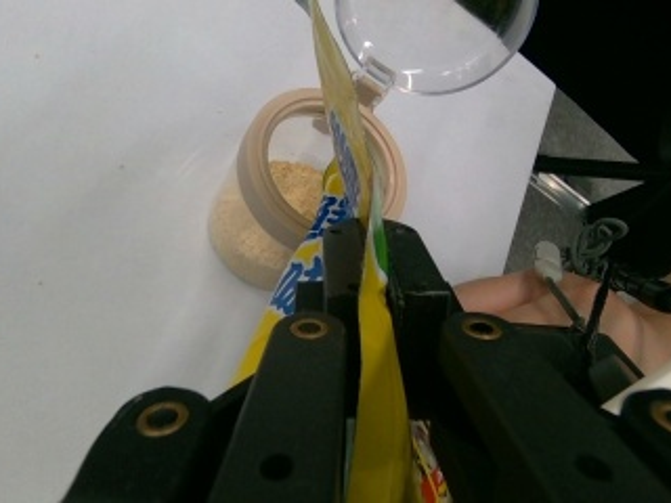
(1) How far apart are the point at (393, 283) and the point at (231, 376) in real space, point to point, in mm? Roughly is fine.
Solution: 188 millimetres.
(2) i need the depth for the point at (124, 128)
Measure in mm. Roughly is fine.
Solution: 262 millimetres.
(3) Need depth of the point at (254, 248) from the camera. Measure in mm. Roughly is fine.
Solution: 235 millimetres.
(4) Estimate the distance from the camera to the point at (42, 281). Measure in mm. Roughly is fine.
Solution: 223 millimetres.
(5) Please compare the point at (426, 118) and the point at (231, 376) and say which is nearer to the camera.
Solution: The point at (231, 376).
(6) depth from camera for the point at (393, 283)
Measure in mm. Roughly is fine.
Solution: 87 millimetres.
